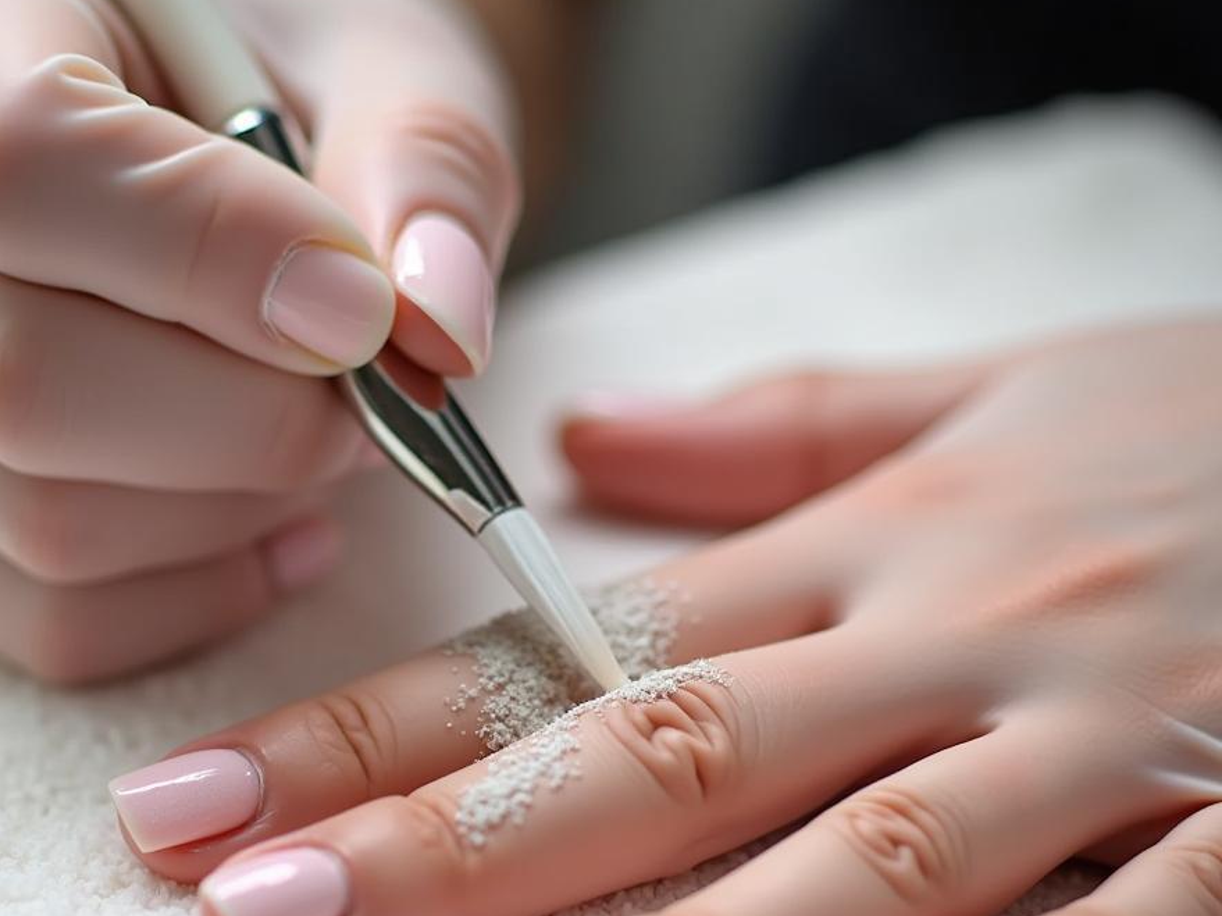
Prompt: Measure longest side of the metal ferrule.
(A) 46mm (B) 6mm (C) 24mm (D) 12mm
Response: (A)

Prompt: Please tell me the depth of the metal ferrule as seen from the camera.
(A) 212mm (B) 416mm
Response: (A)

